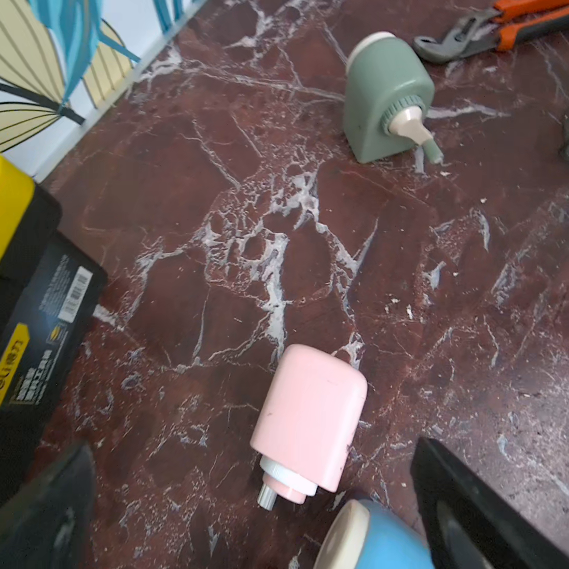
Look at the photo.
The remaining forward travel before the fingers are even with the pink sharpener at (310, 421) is 0.07 m.
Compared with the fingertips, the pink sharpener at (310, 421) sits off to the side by 0.03 m to the right.
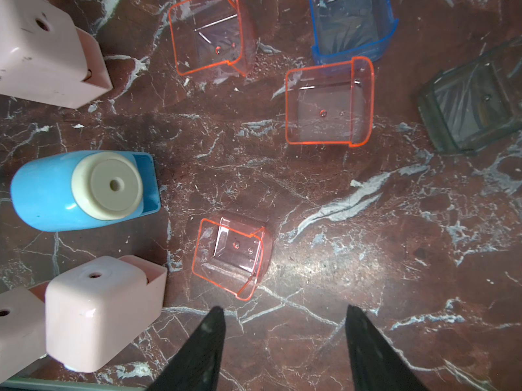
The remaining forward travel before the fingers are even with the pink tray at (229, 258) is 0.11 m.
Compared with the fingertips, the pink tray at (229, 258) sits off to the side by 0.06 m to the left.
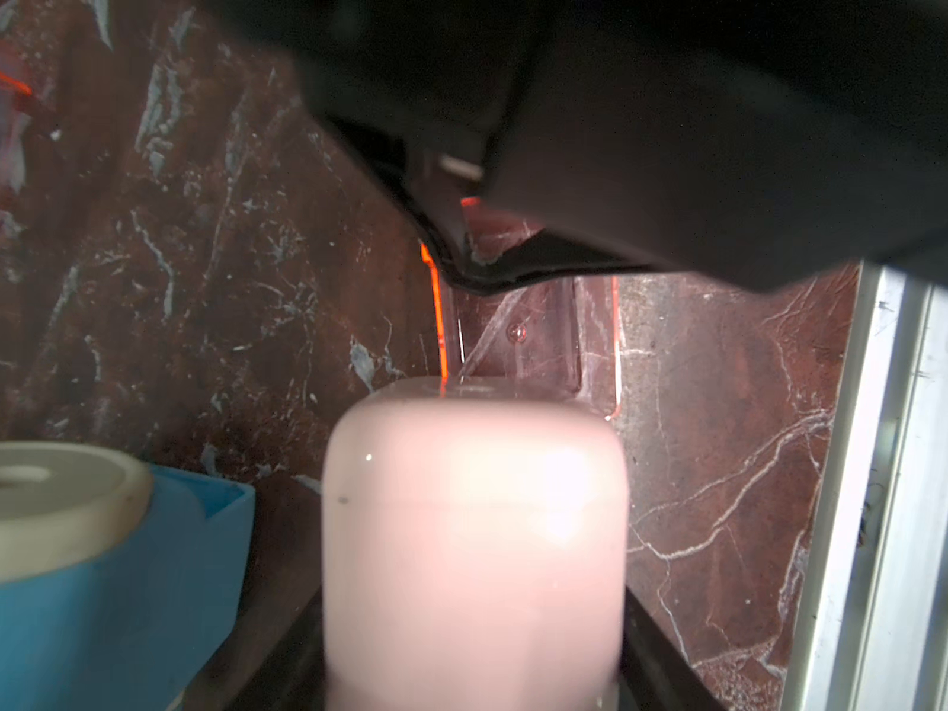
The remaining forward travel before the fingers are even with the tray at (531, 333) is 0.07 m.
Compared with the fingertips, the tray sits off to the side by 0.02 m to the right.
